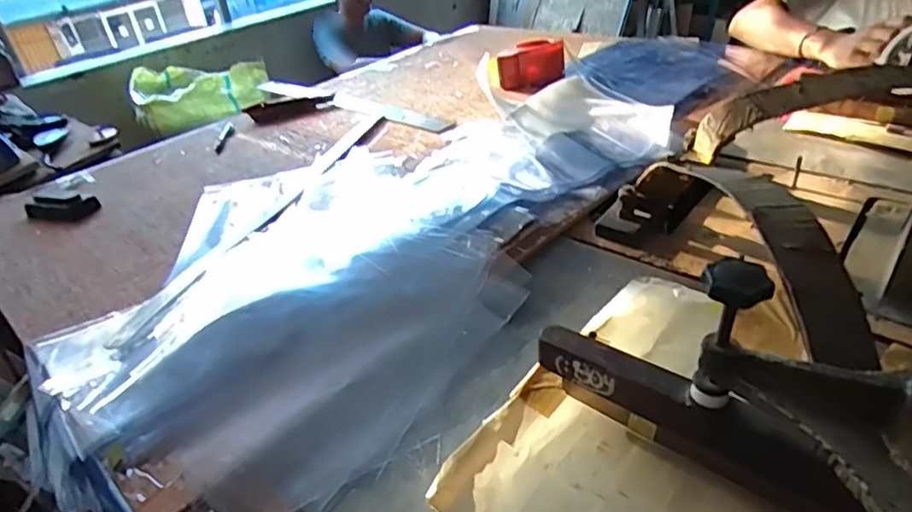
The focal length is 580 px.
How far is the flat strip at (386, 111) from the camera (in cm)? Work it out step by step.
Edge pixels: (333, 98), (451, 129)
Actual size ≈ 22.2 cm
Size in the image = √((451 - 333)² + (129 - 98)²) = 122 px
Distance from the camera = focal length × actual size / size in the image = 580 × 22.2 / 122 = 105.5 cm
